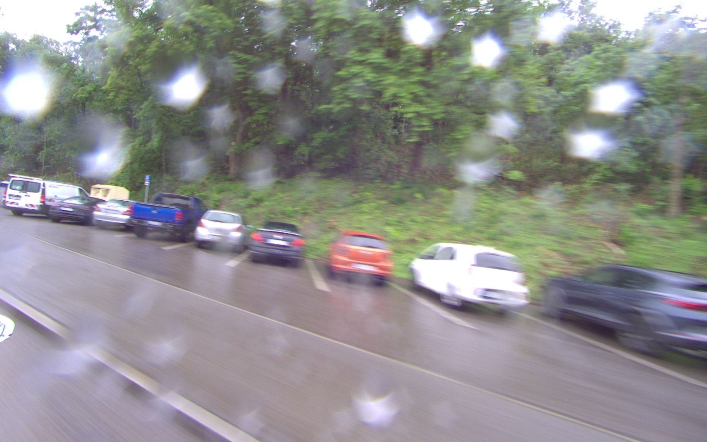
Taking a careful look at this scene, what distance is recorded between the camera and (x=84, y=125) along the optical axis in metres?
29.2

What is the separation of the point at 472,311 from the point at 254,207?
16498mm

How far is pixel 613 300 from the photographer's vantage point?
7.33 metres

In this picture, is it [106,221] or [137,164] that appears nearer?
[106,221]

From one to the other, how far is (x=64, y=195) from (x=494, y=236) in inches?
855

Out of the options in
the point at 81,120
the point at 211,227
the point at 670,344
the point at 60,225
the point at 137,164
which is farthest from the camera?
the point at 81,120

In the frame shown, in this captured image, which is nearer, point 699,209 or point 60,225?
point 60,225

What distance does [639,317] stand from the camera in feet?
22.0

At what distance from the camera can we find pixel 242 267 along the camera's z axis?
34.2 ft

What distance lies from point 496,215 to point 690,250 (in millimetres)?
7116

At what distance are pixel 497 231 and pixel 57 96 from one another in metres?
39.6

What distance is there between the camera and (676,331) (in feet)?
20.1

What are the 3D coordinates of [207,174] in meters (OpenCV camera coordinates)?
(-11.97, -4.43, 29.51)

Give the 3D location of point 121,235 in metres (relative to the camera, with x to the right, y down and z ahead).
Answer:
(-9.53, 0.19, 14.84)

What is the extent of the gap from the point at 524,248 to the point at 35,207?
2272cm

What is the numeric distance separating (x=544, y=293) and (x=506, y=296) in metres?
2.17

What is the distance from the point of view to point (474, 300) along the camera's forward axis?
810cm

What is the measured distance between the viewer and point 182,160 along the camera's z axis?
27286 millimetres

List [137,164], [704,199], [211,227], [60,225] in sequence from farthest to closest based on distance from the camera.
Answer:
[137,164] → [704,199] → [60,225] → [211,227]

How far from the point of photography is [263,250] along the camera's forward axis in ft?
38.0

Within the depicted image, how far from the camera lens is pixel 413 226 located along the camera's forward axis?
49.8 feet

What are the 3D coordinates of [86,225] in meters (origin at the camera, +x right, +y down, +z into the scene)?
(-13.29, -0.28, 17.96)

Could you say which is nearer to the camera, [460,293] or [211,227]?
[460,293]
